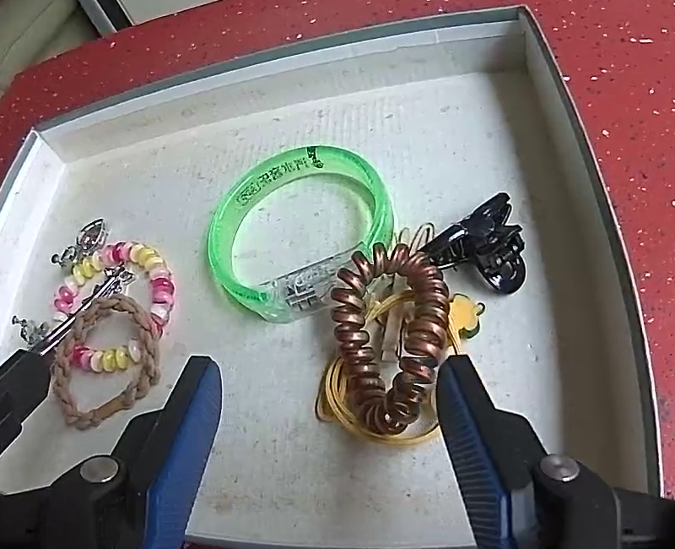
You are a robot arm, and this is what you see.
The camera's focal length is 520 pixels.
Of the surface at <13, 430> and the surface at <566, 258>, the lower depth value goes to the surface at <13, 430>.
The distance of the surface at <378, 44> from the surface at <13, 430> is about 216mm.
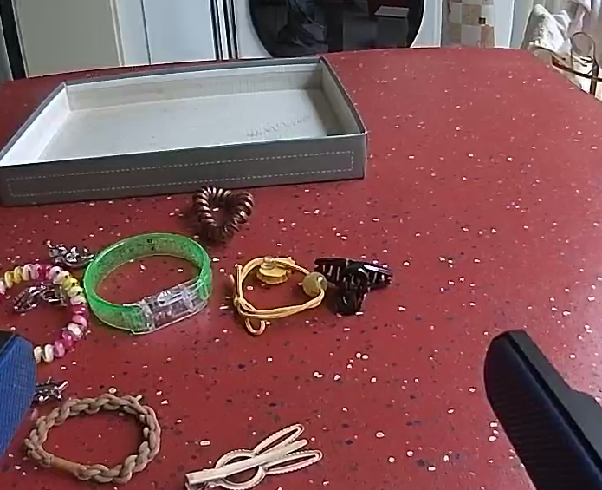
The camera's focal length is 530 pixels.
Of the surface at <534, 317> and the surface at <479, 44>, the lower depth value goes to the surface at <534, 317>.
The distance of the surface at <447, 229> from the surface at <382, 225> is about 43mm.
